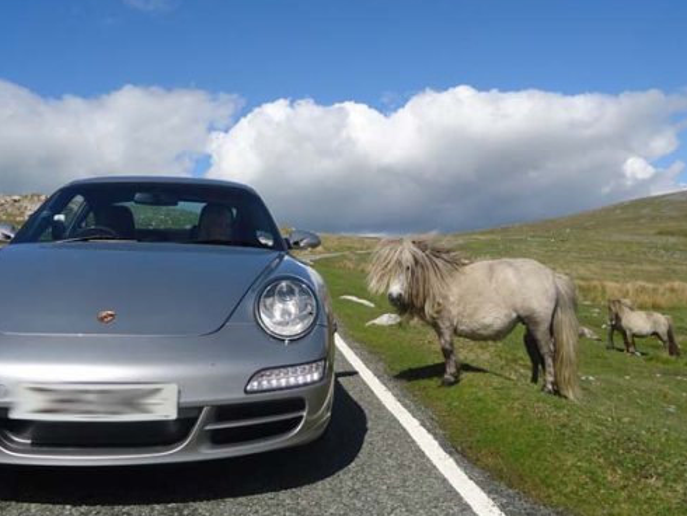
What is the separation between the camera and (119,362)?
2.51 m

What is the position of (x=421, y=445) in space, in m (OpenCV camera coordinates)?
(0.50, 1.23, 3.90)

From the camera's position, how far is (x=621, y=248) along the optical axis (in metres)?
62.7

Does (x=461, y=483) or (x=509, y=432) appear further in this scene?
(x=509, y=432)

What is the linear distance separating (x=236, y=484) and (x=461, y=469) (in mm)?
1355

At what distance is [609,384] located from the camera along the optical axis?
1019 cm

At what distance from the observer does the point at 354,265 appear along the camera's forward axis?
3379 centimetres

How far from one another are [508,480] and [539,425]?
3.27 feet

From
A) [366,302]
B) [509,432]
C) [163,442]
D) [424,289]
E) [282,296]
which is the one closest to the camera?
[163,442]

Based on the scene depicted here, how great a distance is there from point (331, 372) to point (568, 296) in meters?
3.84

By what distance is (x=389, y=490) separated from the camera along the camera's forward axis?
3120mm

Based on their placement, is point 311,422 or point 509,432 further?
point 509,432

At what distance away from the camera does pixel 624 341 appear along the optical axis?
1546 centimetres

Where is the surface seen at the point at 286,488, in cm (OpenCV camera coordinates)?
(-30, 120, 304)

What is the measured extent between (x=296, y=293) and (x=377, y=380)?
119 inches

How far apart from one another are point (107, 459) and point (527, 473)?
2433 millimetres

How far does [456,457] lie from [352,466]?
2.36ft

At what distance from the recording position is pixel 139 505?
2713 millimetres

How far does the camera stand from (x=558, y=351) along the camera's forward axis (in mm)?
6079

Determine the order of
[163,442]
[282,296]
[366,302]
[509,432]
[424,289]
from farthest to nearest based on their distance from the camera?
[366,302]
[424,289]
[509,432]
[282,296]
[163,442]

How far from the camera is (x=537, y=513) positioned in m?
3.01

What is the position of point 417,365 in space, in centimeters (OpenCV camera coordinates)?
(88, 129, 711)

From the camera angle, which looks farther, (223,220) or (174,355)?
(223,220)
